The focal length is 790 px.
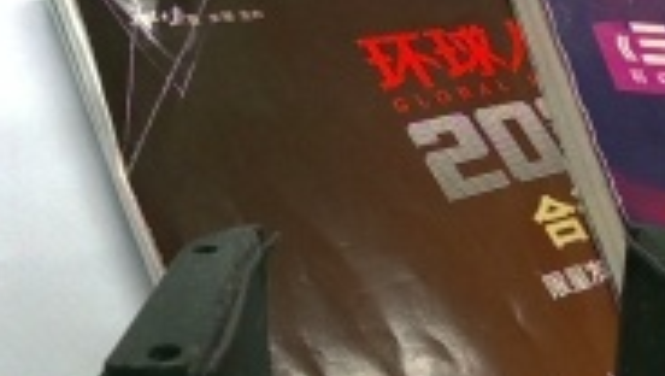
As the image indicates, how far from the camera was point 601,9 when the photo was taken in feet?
0.733

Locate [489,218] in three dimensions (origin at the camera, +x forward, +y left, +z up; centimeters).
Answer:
(17.6, -3.6, -0.7)

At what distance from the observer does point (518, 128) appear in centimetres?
19.6

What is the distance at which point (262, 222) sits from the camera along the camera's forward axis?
159 mm

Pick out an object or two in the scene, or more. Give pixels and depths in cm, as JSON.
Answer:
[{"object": "brown glossy magazine", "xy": [377, 265], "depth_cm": 16.1}]

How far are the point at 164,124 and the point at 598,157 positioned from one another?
10.2cm

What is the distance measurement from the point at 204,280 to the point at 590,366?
0.103m

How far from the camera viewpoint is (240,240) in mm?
98

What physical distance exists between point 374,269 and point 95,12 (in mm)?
80

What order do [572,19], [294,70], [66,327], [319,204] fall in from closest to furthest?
1. [66,327]
2. [319,204]
3. [294,70]
4. [572,19]

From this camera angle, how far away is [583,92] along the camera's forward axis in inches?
7.84

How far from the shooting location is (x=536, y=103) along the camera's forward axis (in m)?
0.203

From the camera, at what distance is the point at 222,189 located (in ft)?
0.525

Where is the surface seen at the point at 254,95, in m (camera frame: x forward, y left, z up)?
(0.178, 0.017, 0.020)

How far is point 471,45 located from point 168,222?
100 millimetres

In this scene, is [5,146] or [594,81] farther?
[594,81]

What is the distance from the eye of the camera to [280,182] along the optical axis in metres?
0.166

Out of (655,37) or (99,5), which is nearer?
(99,5)
